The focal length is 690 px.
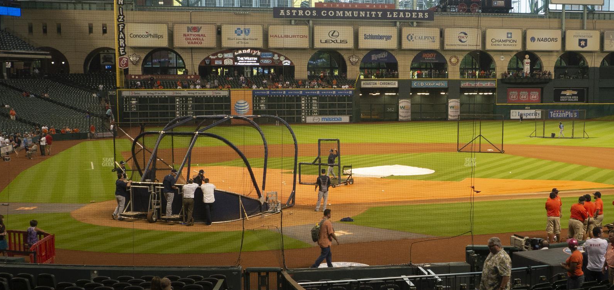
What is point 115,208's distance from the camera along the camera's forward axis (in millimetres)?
26118

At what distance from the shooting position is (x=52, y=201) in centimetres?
2889

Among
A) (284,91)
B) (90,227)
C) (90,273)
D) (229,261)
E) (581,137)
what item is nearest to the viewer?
(90,273)

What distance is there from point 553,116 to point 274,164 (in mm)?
40557

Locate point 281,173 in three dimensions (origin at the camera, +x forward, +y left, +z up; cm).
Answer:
(3308, 119, -134)

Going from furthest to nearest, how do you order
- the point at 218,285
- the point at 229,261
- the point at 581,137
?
the point at 581,137 → the point at 229,261 → the point at 218,285

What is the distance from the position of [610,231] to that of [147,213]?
1503 cm

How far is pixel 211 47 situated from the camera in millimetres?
72261

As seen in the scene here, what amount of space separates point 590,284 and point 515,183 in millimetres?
19402

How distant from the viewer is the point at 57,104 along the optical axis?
62129 millimetres

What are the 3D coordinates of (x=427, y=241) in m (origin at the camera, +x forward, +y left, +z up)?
(20.98, -3.70, -2.95)

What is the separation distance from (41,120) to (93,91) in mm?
11304

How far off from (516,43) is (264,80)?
94.1 feet

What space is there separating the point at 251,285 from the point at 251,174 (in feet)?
28.5

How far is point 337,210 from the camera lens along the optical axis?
86.8 ft

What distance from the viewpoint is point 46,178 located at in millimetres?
35004

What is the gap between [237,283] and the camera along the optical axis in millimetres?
16035

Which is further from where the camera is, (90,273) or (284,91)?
(284,91)

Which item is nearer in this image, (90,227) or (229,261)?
(229,261)

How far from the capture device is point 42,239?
19.4 meters

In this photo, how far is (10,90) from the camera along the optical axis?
62.0 m

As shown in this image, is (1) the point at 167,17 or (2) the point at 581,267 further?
(1) the point at 167,17

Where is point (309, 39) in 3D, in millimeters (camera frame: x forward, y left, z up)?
(73437, -359, 11038)
